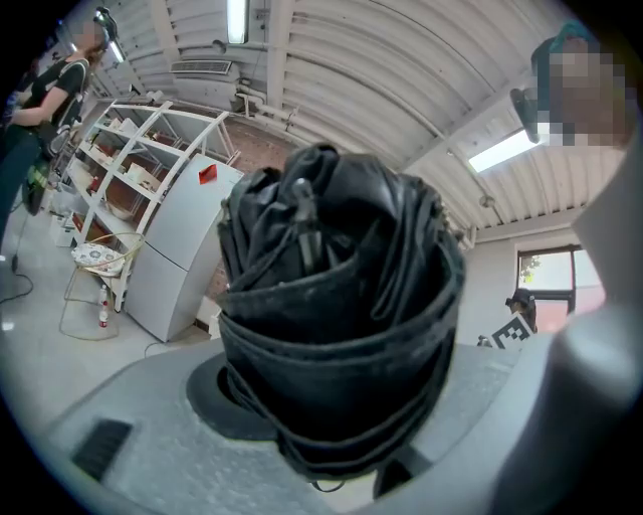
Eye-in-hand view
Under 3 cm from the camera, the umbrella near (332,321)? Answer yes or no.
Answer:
no
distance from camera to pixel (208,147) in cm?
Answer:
135.8 cm
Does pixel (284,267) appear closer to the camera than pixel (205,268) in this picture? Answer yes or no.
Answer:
yes
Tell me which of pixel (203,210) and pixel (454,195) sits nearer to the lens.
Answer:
pixel (203,210)
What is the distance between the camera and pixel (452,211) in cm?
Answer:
200.9 cm
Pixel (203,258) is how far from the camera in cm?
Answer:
105.2 cm
